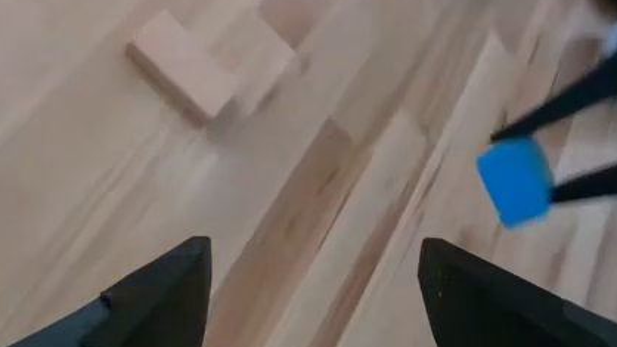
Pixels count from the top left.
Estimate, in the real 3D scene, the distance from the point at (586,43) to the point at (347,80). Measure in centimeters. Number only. 34.4
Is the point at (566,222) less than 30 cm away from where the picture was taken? No
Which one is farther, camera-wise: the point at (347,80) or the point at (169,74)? point at (347,80)
